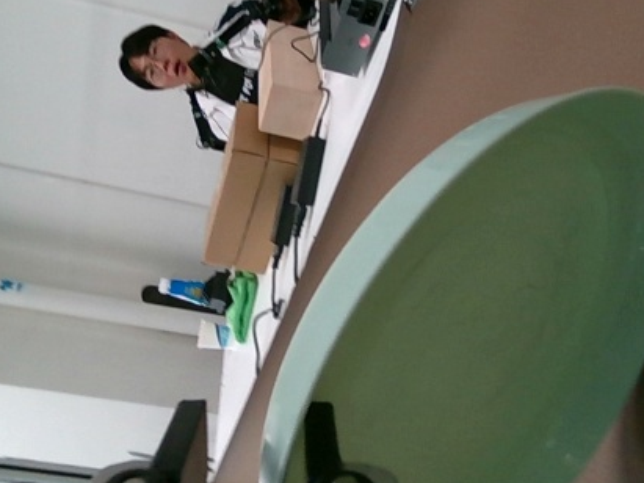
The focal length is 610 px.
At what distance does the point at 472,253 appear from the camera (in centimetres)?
18.7

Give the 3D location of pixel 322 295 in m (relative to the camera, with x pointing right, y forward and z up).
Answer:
(0.000, 0.150, -0.013)

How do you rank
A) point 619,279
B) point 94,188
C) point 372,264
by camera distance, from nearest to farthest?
point 372,264
point 619,279
point 94,188

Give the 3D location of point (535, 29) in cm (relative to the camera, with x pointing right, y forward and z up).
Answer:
(13.2, 37.6, 13.2)

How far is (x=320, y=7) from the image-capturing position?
808 mm

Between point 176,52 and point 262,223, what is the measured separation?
3.047 ft

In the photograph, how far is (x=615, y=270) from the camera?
0.728ft

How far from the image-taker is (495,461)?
241 mm

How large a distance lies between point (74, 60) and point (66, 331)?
129.8 centimetres

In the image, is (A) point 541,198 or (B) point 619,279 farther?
(B) point 619,279

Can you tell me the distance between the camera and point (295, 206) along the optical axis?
41.08 inches

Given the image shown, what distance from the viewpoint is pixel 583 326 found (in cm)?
23.0

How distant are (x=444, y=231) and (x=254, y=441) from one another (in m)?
0.874

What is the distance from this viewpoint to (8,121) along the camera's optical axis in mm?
2379

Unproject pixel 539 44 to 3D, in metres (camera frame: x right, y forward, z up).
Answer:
(0.132, 0.368, 0.120)

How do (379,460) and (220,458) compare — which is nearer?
(379,460)

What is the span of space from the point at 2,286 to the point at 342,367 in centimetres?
300.8

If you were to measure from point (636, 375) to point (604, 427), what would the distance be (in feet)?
0.078

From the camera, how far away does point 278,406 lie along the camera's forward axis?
0.146m

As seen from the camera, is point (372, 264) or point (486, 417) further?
point (486, 417)

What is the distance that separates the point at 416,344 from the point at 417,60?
434mm

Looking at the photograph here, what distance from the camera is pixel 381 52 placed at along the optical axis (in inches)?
28.16

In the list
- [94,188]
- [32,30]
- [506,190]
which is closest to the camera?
[506,190]
